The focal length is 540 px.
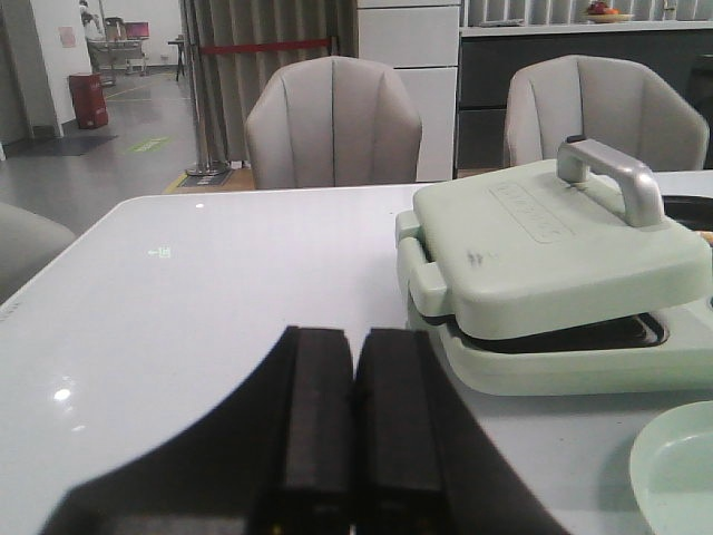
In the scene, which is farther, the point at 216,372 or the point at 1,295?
the point at 1,295

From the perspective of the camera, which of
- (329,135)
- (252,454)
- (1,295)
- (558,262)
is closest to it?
(252,454)

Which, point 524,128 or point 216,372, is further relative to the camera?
point 524,128

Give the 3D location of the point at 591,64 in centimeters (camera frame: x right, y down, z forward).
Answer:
(58.7, -44.8, 138.3)

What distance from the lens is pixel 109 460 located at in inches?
14.19

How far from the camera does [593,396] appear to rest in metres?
0.40

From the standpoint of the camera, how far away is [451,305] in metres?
0.38

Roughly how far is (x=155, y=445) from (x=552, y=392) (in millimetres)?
269

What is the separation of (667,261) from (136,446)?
365mm

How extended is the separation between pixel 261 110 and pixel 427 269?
3.951 feet

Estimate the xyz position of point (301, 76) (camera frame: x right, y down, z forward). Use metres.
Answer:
(-0.162, -0.480, 1.580)

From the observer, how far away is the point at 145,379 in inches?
17.39

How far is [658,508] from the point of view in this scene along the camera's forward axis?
0.996 feet

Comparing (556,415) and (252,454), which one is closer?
(252,454)

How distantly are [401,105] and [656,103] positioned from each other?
0.63 m

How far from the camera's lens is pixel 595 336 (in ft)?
1.19

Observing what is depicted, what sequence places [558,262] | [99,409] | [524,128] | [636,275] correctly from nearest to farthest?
[636,275] < [558,262] < [99,409] < [524,128]

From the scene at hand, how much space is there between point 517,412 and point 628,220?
0.509 feet

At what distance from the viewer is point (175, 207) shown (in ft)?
2.80

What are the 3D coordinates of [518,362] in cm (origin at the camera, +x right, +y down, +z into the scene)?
(10.3, 7.7, 35.1)

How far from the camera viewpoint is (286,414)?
0.09 m

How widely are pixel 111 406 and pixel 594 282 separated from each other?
35.2 cm

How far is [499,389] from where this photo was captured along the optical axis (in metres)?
0.36
